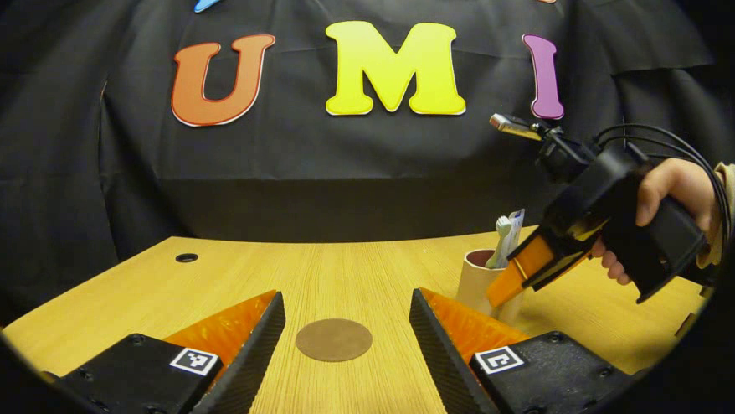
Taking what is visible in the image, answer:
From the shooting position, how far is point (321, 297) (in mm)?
370

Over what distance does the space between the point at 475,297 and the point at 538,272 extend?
0.096 metres

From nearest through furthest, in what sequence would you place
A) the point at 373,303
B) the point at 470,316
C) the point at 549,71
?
the point at 470,316 → the point at 373,303 → the point at 549,71

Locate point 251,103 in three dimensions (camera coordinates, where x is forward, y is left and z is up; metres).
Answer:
(0.522, 0.261, 0.262)

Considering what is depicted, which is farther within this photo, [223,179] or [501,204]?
[501,204]

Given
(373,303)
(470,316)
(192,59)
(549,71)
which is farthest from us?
(549,71)

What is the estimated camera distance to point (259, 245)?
57.4 cm

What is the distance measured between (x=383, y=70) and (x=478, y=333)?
61.9cm

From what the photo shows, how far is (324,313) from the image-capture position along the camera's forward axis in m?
0.326

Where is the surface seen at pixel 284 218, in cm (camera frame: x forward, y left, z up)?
(58.2, 18.7, -3.1)

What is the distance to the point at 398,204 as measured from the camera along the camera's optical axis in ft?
1.998

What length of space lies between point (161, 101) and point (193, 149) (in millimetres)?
183

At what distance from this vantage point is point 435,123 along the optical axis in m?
0.587

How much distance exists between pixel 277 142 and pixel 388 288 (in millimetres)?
406

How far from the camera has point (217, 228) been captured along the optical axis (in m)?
0.568

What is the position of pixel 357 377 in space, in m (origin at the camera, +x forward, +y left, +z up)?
(0.212, 0.007, -0.190)

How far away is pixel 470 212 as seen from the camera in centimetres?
64.5

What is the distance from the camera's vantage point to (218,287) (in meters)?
0.361

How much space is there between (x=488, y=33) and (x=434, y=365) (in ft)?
2.687

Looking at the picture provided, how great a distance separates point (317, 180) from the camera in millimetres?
566

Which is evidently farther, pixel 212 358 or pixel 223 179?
pixel 223 179

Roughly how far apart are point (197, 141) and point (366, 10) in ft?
1.865

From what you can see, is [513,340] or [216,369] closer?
[216,369]
